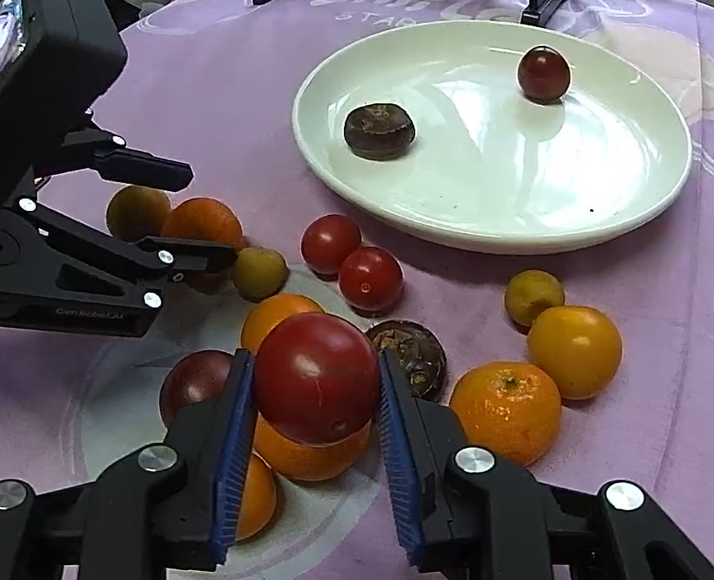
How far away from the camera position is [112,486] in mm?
69

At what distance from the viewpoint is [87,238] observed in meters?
0.173

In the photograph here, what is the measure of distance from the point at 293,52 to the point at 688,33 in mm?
392

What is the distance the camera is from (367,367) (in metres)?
0.115

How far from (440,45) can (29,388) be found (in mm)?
376

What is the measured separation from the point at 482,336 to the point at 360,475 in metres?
0.083

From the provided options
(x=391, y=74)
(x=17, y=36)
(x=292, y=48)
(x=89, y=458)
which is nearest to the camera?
(x=17, y=36)

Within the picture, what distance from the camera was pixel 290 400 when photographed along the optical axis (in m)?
0.110

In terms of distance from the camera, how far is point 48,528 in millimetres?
64

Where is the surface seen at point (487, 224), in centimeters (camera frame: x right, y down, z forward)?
(6.9, -3.3, 25.7)

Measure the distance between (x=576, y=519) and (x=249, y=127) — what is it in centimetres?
34.1

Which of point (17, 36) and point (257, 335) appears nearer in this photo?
point (17, 36)

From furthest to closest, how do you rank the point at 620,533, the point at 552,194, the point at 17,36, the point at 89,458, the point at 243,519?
1. the point at 552,194
2. the point at 89,458
3. the point at 243,519
4. the point at 17,36
5. the point at 620,533

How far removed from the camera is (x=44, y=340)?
24.6 centimetres

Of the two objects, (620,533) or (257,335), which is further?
(257,335)

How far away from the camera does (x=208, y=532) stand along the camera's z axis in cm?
6.8

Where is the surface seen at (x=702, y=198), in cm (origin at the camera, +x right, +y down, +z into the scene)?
(21.4, -4.9, 25.4)

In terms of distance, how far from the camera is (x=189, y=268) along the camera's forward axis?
213 mm

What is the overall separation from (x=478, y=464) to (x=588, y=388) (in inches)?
4.95

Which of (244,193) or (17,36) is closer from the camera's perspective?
(17,36)

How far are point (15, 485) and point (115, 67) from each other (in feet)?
0.352

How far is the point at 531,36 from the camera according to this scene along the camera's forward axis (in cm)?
35.2

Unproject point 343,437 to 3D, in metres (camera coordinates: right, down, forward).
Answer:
(-0.003, 0.035, 0.117)
